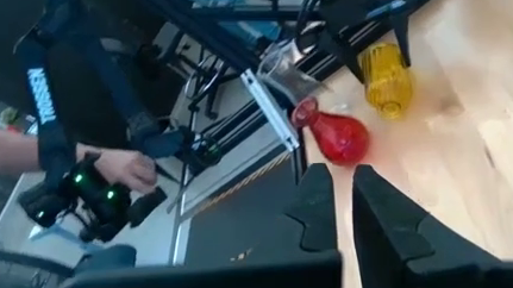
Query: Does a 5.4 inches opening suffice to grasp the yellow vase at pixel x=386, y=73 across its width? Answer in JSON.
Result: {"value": true}
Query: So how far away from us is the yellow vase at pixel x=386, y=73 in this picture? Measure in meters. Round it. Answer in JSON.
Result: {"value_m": 0.49}
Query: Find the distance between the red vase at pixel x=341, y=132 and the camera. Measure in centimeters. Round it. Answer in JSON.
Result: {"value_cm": 49}
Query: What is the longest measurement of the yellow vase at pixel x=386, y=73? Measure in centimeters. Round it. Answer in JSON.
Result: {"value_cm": 10}
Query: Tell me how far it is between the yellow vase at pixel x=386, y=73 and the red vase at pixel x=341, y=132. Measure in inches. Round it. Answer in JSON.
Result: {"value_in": 4}
